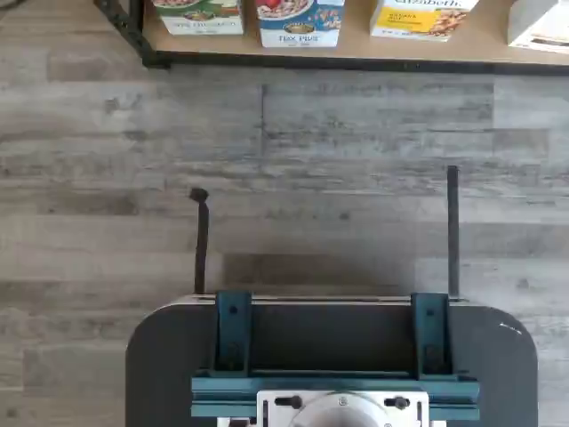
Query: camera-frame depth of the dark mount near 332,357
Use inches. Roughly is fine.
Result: 26 inches
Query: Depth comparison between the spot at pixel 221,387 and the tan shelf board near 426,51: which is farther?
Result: the tan shelf board near 426,51
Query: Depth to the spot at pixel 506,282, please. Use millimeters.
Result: 976 millimeters
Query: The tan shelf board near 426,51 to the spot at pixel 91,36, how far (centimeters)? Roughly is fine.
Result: 61 centimeters
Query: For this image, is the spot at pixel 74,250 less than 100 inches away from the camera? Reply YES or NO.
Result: YES
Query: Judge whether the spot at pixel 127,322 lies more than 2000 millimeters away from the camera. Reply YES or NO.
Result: NO
